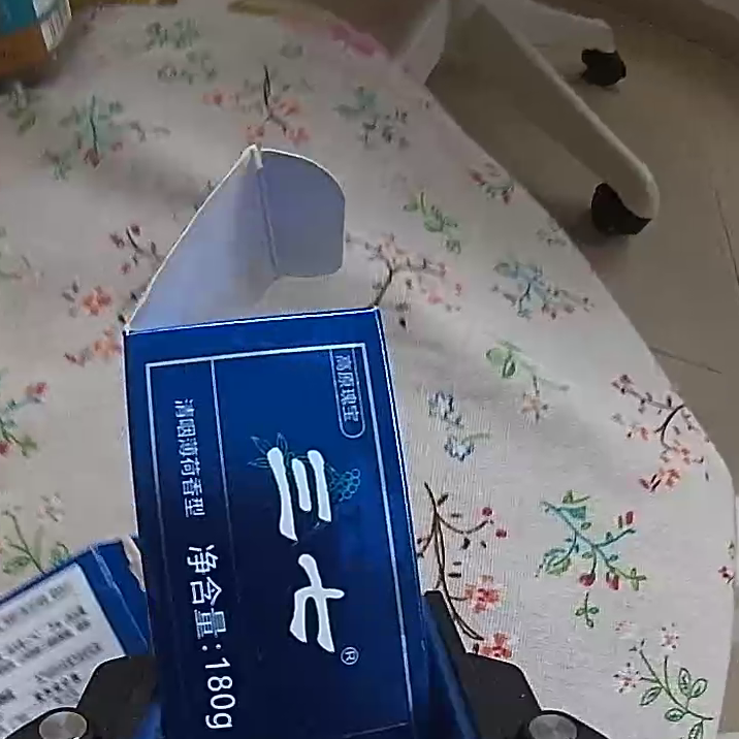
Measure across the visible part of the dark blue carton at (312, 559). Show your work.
True span ≈ 3.9 cm
Endpoints: (146, 583), (413, 546)
Span in the image = √((413 - 146)² + (583 - 546)²) = 270 px
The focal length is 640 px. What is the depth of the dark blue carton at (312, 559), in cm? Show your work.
Distance from the camera = focal length × true span / span in the image = 640 × 3.9 / 270 = 9.2 cm
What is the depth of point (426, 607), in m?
0.100
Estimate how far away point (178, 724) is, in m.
0.083
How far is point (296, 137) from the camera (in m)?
0.244
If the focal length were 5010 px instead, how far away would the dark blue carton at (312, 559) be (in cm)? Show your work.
Distance from the camera = focal length × true span / span in the image = 5010 × 3.9 / 270 = 72.4 cm
